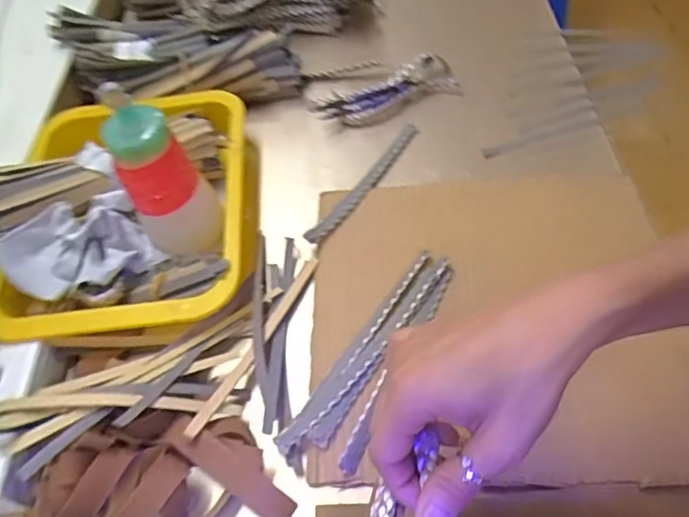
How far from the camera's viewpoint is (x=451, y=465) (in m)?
0.263

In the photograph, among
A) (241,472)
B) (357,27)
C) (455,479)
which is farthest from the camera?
(357,27)

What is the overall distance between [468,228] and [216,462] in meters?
0.270

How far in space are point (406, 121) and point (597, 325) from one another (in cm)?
36.6

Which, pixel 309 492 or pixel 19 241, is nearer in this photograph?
pixel 309 492

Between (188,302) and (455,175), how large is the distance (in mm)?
265

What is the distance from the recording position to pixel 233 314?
1.507ft

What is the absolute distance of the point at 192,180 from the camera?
1.509ft

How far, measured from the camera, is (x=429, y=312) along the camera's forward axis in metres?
0.443

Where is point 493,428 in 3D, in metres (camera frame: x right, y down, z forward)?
(0.066, 0.075, 0.251)

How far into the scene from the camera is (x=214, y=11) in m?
0.630

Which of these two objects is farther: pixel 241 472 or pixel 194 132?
pixel 194 132

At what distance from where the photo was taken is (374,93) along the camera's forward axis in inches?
23.42

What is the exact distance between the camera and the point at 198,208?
506mm

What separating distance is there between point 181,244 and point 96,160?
0.323ft

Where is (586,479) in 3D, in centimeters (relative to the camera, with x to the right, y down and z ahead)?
(15.8, 14.4, 36.6)

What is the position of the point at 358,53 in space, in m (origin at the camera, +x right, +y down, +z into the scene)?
(0.017, -0.240, 0.662)

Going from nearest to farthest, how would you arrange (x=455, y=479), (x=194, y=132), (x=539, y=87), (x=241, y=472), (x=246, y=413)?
(x=455, y=479) → (x=241, y=472) → (x=246, y=413) → (x=194, y=132) → (x=539, y=87)

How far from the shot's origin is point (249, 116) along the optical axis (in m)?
0.593

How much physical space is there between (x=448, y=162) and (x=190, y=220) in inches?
9.57

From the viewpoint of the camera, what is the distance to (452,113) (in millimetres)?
582

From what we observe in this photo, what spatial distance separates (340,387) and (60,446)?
185 mm
